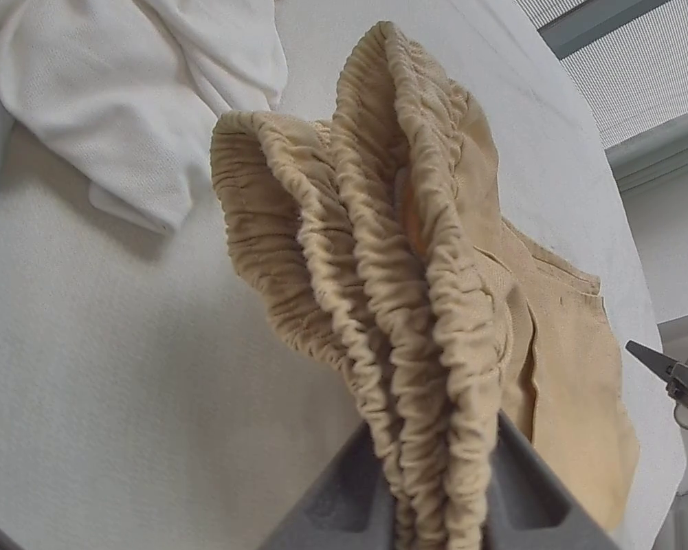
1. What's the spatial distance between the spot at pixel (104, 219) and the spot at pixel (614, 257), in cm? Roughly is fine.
~77 cm
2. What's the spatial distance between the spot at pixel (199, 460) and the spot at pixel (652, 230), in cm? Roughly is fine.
~216 cm
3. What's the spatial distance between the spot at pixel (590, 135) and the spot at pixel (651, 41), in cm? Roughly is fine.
~58 cm
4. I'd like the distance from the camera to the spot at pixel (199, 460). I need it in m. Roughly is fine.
~0.12 m
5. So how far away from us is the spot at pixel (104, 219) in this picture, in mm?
~116 mm
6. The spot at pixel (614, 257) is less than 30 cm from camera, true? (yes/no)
no
